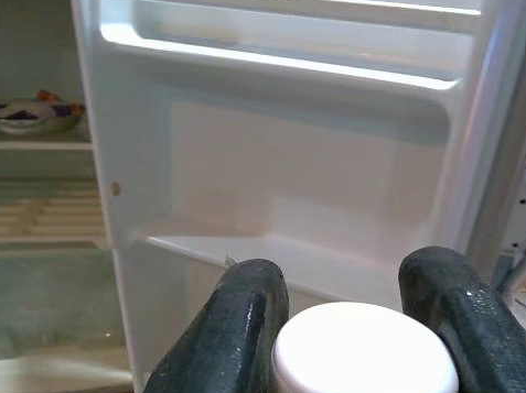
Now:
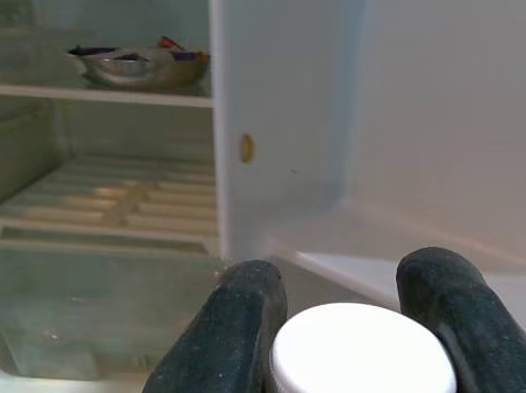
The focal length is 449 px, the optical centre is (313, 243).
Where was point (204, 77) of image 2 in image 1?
[80, 124]
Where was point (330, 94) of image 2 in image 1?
[158, 155]
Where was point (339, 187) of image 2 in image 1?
[171, 201]
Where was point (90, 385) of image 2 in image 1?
[9, 362]
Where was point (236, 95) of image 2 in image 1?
[108, 164]
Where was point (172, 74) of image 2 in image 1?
[55, 125]
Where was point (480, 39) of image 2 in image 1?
[219, 134]
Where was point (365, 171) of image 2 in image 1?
[183, 192]
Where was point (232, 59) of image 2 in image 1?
[104, 149]
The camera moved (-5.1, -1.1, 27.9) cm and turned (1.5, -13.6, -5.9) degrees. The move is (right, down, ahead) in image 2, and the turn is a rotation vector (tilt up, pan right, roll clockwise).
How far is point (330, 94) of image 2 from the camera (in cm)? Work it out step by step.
In image 1: (158, 155)
Lens distortion: small
Without the rotation = (158, 155) rotated by (-1.5, 13.6, 5.9) degrees = (279, 162)
Parallax in y = 162 - 94 = 68 px
Pixels from centre = 162 - 243 = -81 px
Depth = (focal length × move down - pixels from centre × move ahead) / parallax = (449 × (-1.1) - (-81) × 27.9) / 68 = (-493.9 - (-2259.9)) / 68 = 1766 / 68 = 26.0 cm
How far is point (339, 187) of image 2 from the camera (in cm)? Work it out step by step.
In image 1: (171, 201)
Lens distortion: small
Without the rotation = (171, 201) rotated by (-1.5, 13.6, 5.9) degrees = (286, 206)
Parallax in x = 286 - 339 = -53 px
Pixels from centre = 286 - 313 = -27 px
Depth = (focal length × move right - pixels from centre × move ahead) / parallax = (449 × (-5.1) - (-27) × 27.9) / (-53) = (-2289.9 - (-753.3)) / (-53) = -1536.6 / (-53) = 29.0 cm
